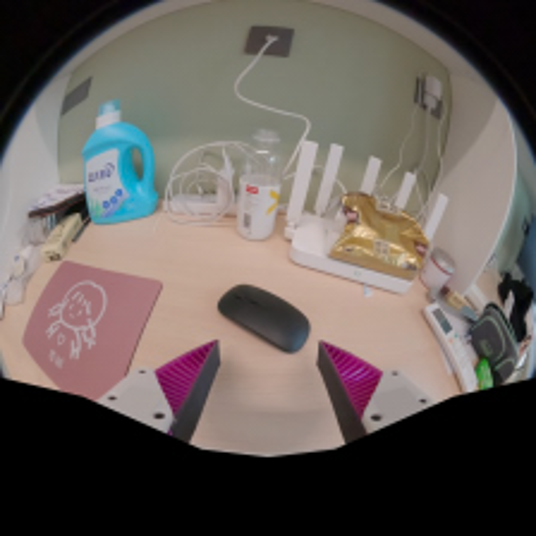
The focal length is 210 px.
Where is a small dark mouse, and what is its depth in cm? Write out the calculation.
Position in the image: (259, 312)
Edge pixels: (227, 292), (306, 338)
Apparent size = sqrt((306 - 227)**2 + (338 - 292)**2) = 91 px
Physical size ~ 10.4 cm
Distance = focal length * physical size / apparent size = 210 * 10.4 / 91 = 24.0 cm
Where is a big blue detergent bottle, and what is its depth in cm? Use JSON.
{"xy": [113, 190], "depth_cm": 31.0}
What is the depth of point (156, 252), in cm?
30.9
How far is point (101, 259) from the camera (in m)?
0.275
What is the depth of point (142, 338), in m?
0.198
